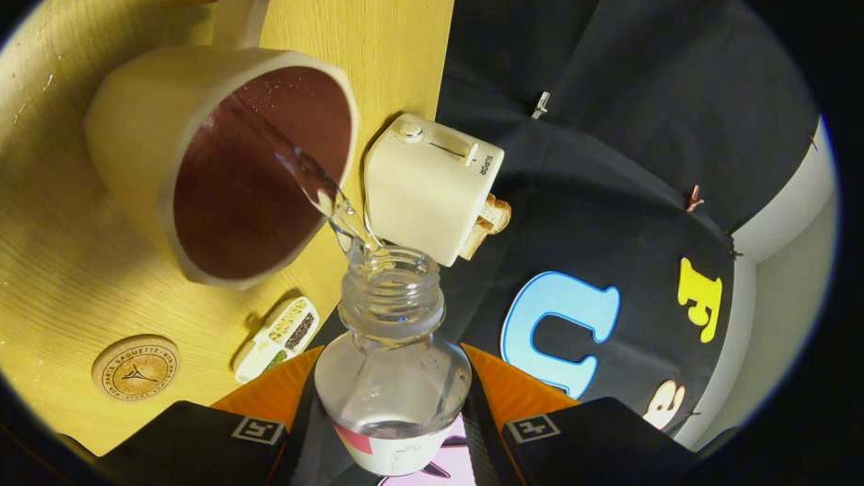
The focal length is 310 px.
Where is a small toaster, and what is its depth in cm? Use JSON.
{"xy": [429, 191], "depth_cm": 36.1}
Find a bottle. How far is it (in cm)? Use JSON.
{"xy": [394, 357], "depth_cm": 9.8}
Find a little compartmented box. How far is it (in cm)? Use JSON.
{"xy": [277, 336], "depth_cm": 33.4}
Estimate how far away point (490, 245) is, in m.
0.709
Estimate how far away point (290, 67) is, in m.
0.061
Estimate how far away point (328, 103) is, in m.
0.093
